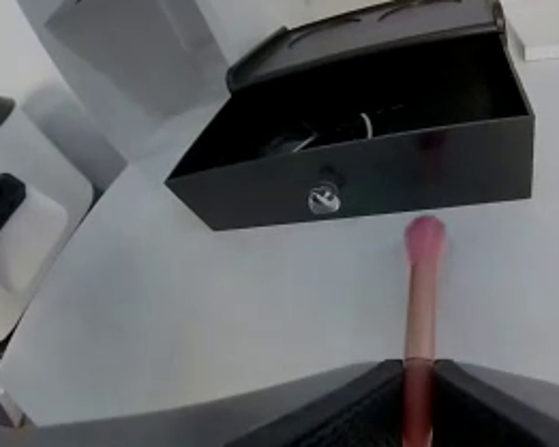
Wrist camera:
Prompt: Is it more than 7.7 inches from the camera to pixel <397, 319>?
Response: No

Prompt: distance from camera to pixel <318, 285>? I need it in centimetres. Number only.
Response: 18.7

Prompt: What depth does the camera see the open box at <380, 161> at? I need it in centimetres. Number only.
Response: 16.2

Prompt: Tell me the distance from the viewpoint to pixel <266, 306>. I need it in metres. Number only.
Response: 0.199

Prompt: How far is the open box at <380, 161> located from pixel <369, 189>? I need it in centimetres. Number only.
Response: 2.3

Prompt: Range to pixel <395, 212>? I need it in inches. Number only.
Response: 7.5

